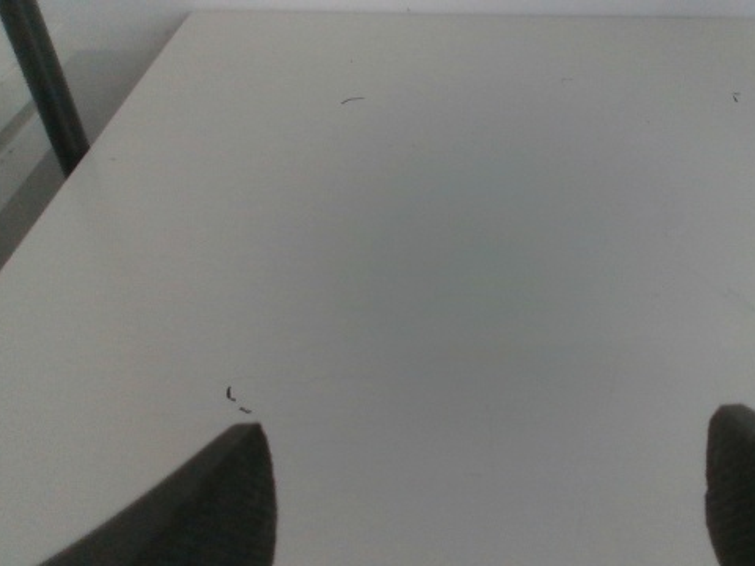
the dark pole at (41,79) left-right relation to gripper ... left
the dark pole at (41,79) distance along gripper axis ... 29.8 cm
